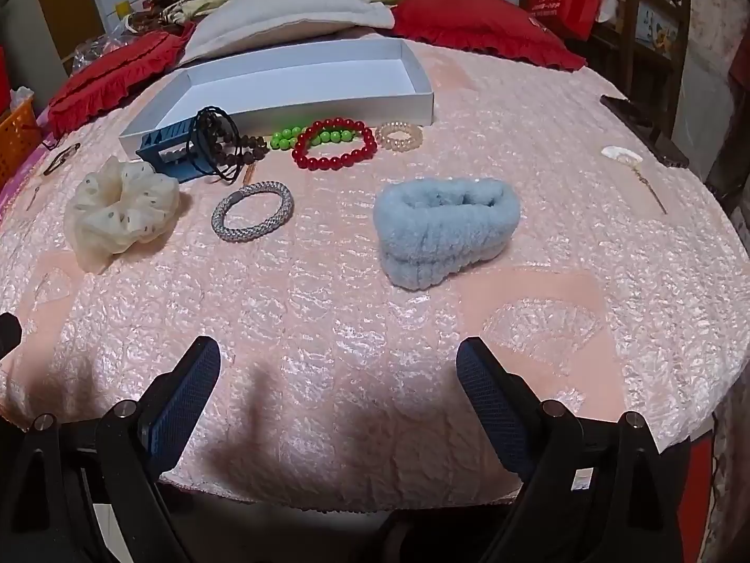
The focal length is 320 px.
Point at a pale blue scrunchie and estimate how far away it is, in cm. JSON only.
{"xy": [436, 227], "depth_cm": 14.5}
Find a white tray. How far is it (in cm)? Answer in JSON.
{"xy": [369, 80], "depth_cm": 35.2}
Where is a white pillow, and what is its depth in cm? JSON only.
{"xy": [284, 11], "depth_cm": 44.7}
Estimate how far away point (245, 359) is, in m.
0.158
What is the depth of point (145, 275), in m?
0.202
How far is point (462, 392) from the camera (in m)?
0.135
